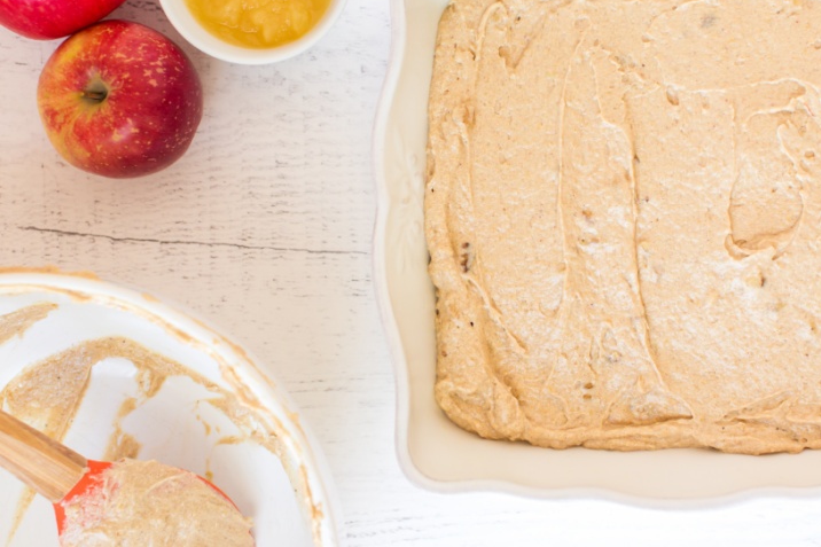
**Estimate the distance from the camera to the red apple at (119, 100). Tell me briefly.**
0.533 meters.

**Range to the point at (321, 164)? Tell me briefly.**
About 0.577 meters from the camera.

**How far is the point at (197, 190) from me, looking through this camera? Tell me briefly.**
The camera is 0.577 meters from the point at (197, 190).

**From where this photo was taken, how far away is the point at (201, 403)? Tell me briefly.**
Around 0.553 meters.

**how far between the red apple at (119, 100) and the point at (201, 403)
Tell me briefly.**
0.132 meters or so.

